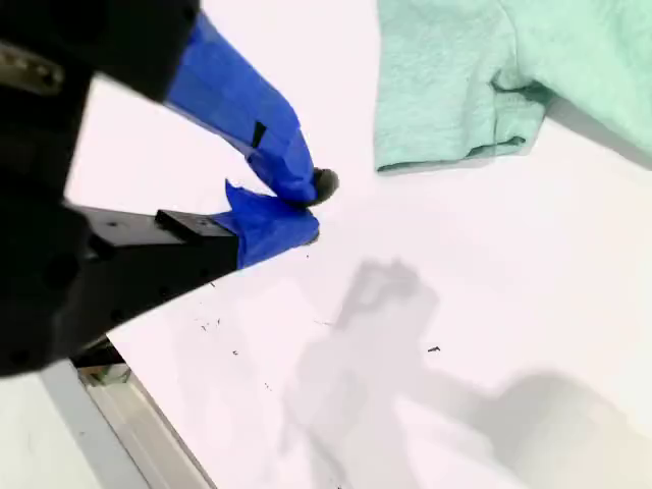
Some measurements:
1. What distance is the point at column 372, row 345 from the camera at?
6.5 inches, roughly.
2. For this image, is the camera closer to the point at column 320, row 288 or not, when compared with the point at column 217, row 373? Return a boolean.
True
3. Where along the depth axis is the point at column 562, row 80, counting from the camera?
Roughly 4.7 inches from the viewpoint.
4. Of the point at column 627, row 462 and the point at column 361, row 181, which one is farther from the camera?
The point at column 361, row 181 lies farther out.
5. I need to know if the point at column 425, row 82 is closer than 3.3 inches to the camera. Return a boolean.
False
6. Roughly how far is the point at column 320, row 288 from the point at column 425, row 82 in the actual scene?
Roughly 3.8 inches.
